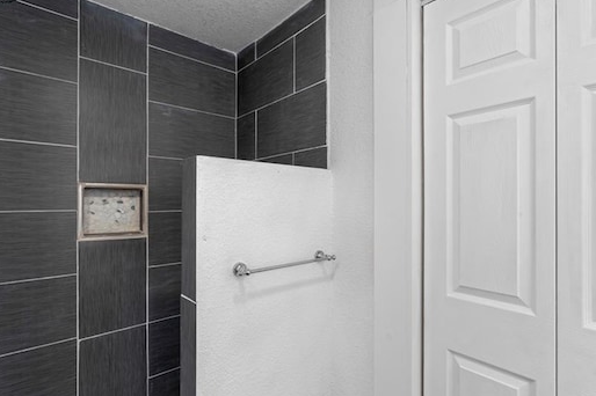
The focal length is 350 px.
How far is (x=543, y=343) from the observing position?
844 millimetres

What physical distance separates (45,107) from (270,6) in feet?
3.34

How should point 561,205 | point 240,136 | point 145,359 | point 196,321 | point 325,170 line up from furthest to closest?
point 240,136 → point 145,359 → point 325,170 → point 196,321 → point 561,205

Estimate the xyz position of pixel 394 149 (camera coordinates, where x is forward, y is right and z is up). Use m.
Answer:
(1.14, 0.32, 0.16)

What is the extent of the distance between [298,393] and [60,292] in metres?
1.03

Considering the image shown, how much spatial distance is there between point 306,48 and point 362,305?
1.08 meters

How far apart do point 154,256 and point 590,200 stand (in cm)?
165

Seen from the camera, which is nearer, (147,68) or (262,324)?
(262,324)

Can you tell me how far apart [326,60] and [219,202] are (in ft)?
2.45

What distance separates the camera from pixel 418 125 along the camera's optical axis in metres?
1.11

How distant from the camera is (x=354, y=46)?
4.29 ft

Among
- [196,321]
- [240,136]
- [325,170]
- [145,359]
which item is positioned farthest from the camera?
[240,136]

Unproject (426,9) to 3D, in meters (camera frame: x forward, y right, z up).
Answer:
(1.11, 0.41, 0.60)

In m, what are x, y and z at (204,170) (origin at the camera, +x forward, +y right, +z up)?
(1.05, -0.28, 0.08)

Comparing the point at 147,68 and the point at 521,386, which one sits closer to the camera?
the point at 521,386

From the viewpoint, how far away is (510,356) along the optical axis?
0.90 metres

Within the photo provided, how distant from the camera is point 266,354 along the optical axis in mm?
1207

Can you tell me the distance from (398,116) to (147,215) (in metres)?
1.21

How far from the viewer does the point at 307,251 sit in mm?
1332

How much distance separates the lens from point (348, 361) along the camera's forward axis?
1311 millimetres

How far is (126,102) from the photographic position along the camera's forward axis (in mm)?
1628

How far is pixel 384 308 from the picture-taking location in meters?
1.16
